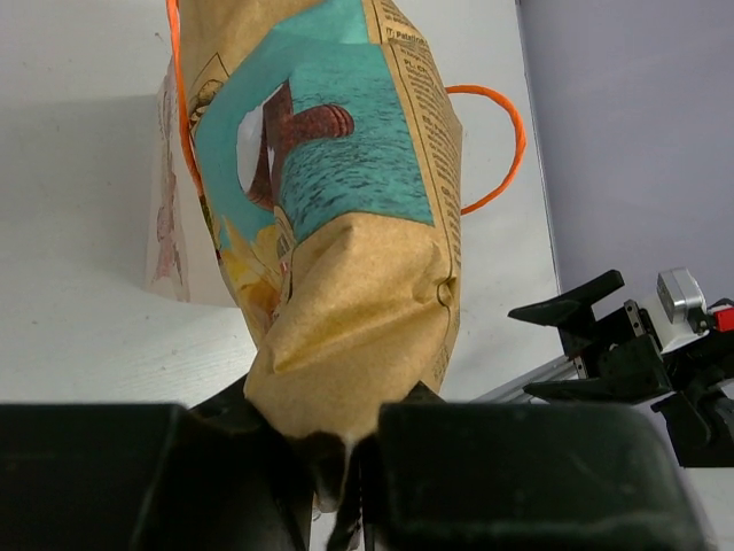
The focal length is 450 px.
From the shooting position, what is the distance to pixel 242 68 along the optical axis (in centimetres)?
14.2

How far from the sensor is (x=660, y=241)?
703mm

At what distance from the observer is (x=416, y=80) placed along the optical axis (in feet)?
0.427

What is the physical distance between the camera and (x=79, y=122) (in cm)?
43.0

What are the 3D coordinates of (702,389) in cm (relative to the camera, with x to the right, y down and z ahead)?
(35.1, 11.2, 45.4)

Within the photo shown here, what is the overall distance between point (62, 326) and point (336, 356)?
43.5 cm

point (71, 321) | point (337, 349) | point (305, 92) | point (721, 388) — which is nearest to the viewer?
point (337, 349)

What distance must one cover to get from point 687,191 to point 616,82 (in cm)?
20.1

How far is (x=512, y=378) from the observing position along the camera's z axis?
751mm

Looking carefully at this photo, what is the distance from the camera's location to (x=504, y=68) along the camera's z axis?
0.741 metres

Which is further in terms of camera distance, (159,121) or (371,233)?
(159,121)

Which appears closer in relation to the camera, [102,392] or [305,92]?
[305,92]

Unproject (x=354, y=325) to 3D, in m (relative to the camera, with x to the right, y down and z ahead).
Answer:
(-0.001, 0.009, 0.092)

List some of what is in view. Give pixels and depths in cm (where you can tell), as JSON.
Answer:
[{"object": "chip bag", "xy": [367, 287], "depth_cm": 9.4}, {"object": "orange cord handles", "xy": [521, 141]}]

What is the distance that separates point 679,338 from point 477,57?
50.9 cm

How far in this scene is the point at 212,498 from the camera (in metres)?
0.048

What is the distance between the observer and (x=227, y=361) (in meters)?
0.504

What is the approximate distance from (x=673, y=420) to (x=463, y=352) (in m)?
0.285
